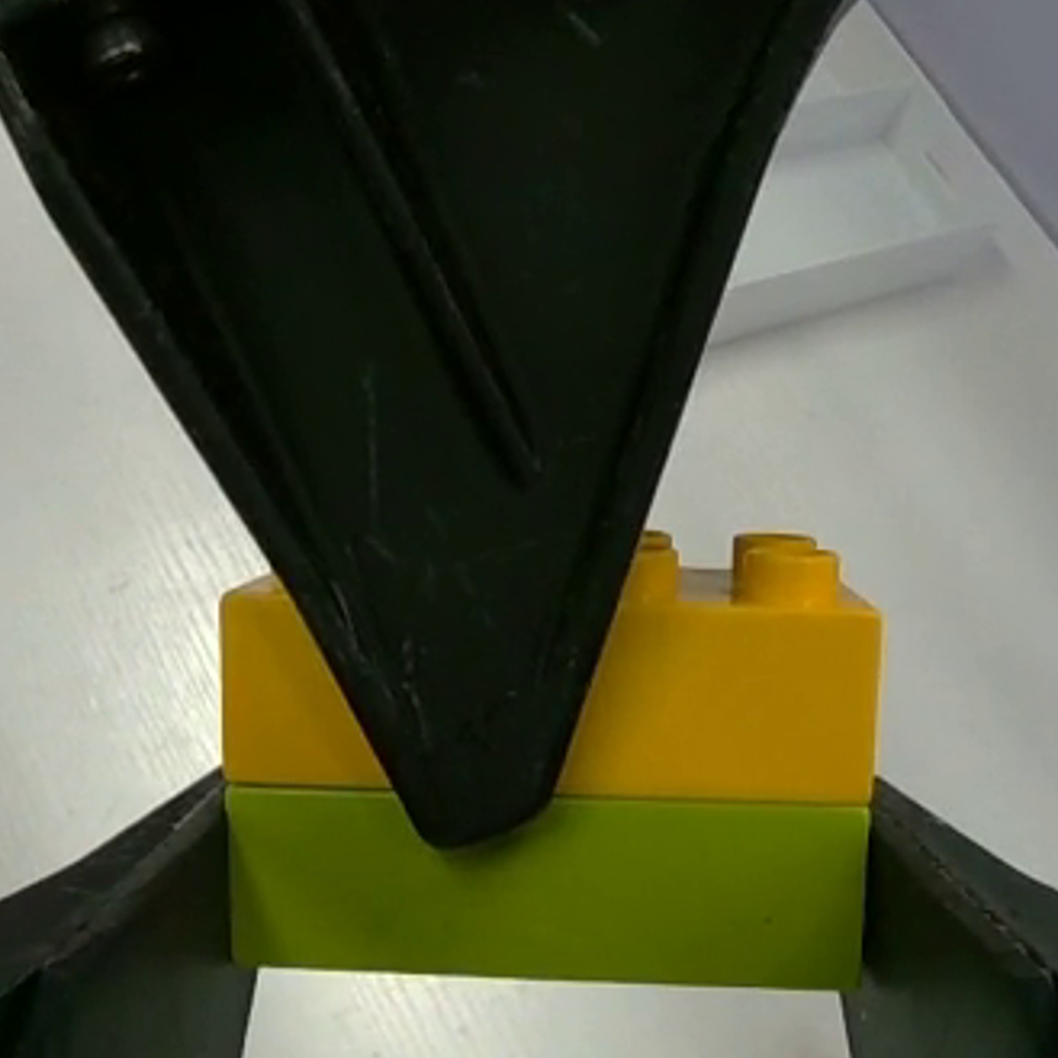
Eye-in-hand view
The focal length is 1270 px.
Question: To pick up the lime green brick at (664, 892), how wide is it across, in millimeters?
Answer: 17 mm

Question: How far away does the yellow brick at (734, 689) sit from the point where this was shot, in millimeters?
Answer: 121 mm

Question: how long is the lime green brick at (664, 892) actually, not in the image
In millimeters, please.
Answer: 64 mm

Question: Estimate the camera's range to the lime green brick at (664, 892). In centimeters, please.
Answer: 12.4 cm

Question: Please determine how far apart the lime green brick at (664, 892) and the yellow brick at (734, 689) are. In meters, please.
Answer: 0.021 m

